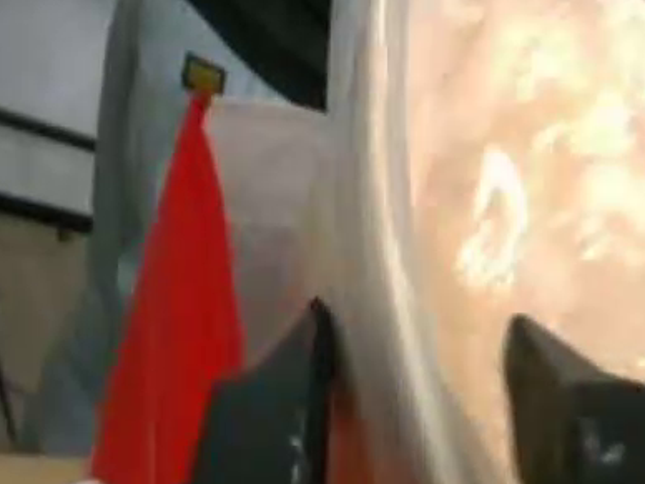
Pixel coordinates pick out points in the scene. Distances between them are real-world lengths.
**Please determine how far apart the spot at pixel 37,479 and the spot at pixel 77,158 are.**
2.3 m

**Give an estimate of the distance between the spot at pixel 60,268 and the spot at pixel 54,77.**
0.4 m

**Which is farther away in this picture, the spot at pixel 54,77 or the spot at pixel 37,479?**
The spot at pixel 54,77

**Camera-to-spot at pixel 60,268 range?**
2.6 m

**How far away does the spot at pixel 77,158 sit from the point where this was shot?**
2.7 m

**From this vantage point, how far off is the spot at pixel 24,170?**
2.7 m

